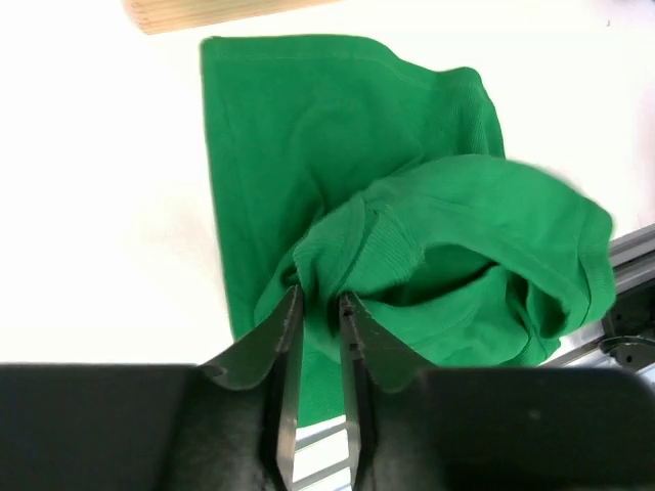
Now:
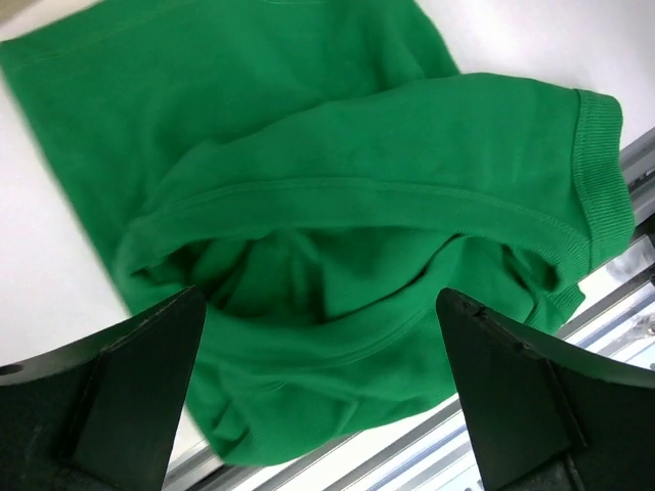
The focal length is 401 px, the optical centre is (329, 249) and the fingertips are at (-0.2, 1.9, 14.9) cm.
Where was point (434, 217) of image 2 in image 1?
[506, 256]
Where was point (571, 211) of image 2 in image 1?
[579, 279]
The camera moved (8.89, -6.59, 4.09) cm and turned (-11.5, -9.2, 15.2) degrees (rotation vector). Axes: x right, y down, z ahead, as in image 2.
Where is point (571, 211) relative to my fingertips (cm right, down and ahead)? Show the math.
Match in image 1: (579, 279)
Lens distortion: small
Without the rotation = (579, 279) rotated by (11.5, 9.2, -15.2) degrees = (674, 111)
Shift in x = 674 - 571 = 103 px
Pixels from centre = 674 - 329 = 345 px
Depth = (focal length * move right - pixels from centre * move ahead) / shift = (401 * 8.89 - 345 * 4.09) / 103 = (3564.89 - 1411.05) / 103 = 2153.84 / 103 = 20.9 cm
Right of the camera: about 12.8 cm
Down from the camera: about -2.0 cm
Offset = (right, down, depth) - fingertips = (12.8, -2.0, 20.9) - (-0.2, 1.9, 14.9) = (13.0, -3.9, 6.0) cm
Would closing now pinch that exact spot? no
